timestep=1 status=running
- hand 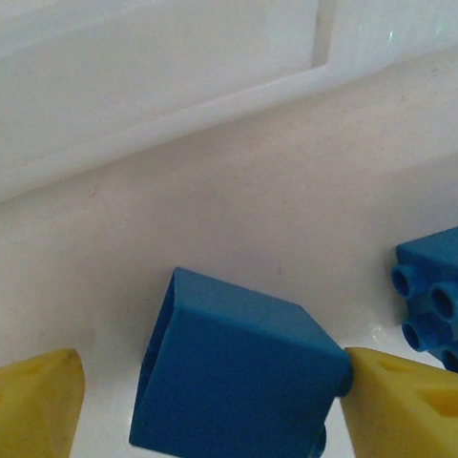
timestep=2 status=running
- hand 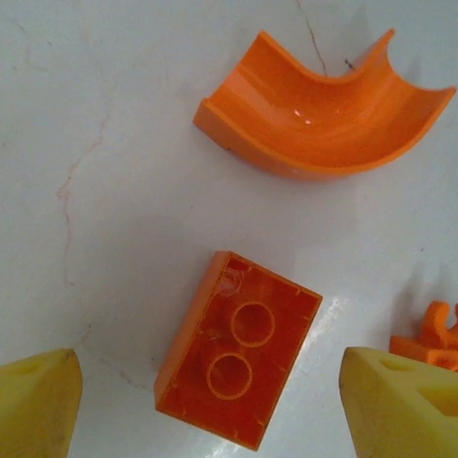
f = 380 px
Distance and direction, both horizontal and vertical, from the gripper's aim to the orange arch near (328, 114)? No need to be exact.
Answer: 2 in right / 2 in up
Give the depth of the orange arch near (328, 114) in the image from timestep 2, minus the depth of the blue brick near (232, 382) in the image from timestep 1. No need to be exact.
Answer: 2 in
